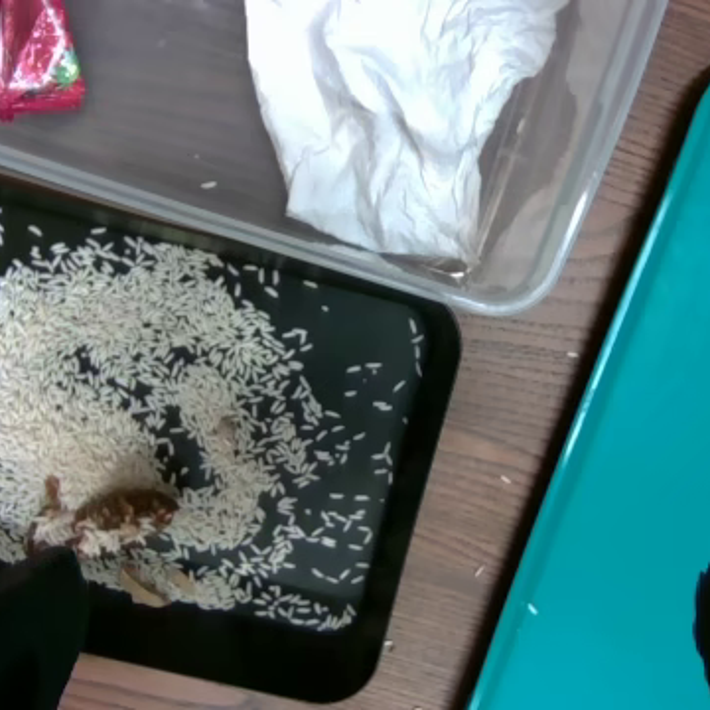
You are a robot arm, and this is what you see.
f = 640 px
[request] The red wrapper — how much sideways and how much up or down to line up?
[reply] left 15.4 centimeters, up 6.3 centimeters
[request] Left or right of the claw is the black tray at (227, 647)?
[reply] left
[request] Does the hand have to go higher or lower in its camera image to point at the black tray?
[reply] down
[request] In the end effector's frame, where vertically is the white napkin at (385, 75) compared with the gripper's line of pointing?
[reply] up 6.1 centimeters
